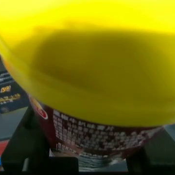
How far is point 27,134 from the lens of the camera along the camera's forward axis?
0.240 feet

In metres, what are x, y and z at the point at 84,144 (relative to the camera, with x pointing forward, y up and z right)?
(0.057, -0.020, -0.001)

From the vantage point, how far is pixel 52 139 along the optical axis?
0.066 meters

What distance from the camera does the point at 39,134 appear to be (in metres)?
0.073

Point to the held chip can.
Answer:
(110, 63)

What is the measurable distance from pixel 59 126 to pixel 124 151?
0.028 metres

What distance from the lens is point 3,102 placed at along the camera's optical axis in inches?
13.08

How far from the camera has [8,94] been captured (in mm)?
319

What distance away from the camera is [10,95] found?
0.323 metres

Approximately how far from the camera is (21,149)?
0.066 m

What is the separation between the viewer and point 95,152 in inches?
2.46

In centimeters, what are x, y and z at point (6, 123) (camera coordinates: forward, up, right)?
(35.8, -8.6, -19.2)
